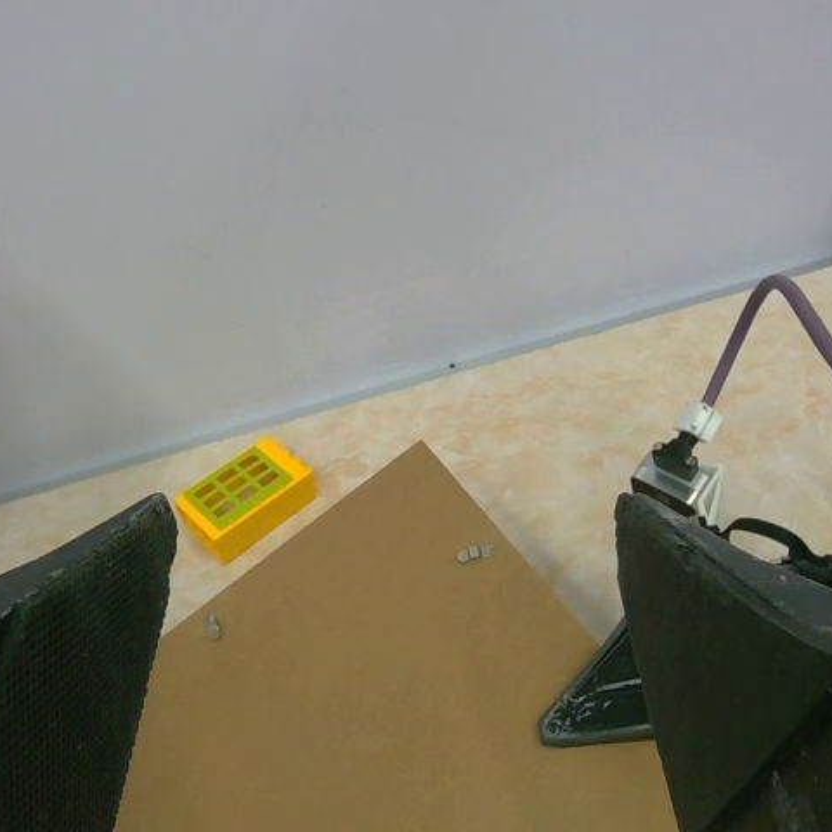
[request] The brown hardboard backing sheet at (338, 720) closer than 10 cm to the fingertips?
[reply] no
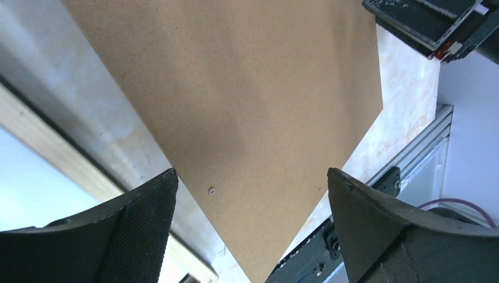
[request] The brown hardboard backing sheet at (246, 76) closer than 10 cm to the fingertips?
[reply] yes
